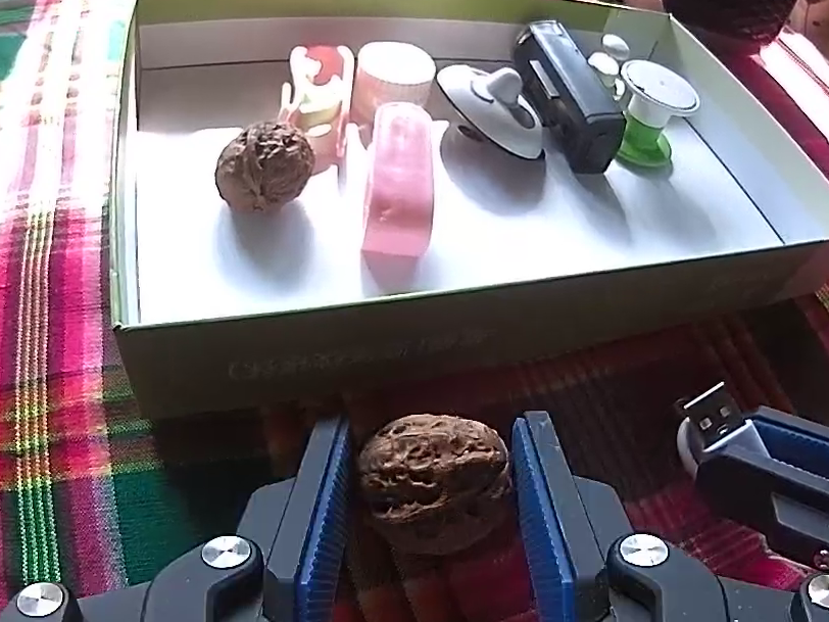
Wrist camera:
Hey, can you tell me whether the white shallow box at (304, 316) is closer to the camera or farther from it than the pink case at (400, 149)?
closer
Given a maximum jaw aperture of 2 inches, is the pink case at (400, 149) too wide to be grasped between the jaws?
No.
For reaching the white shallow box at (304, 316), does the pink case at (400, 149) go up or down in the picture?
down
